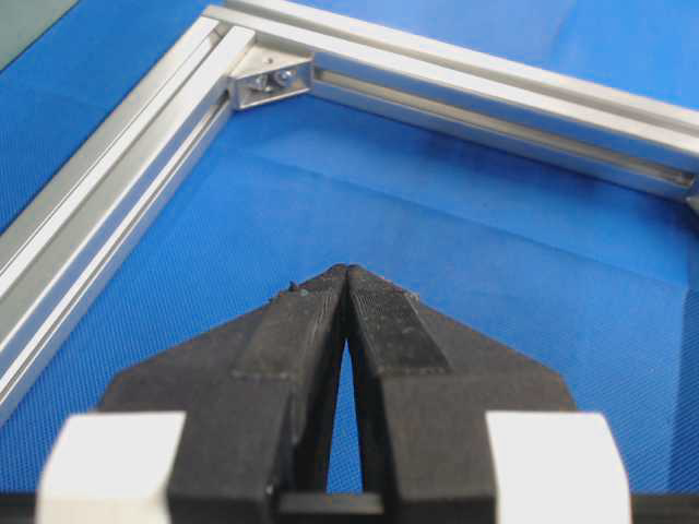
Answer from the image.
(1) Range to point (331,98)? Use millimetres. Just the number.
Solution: 313
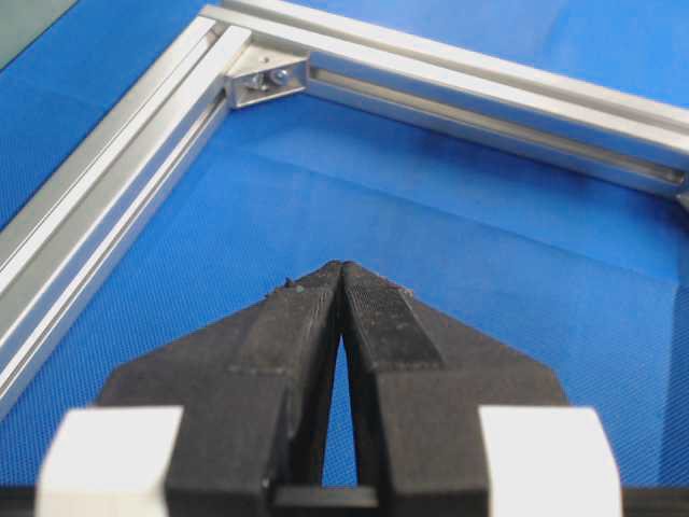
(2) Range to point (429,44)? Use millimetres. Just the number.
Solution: 297
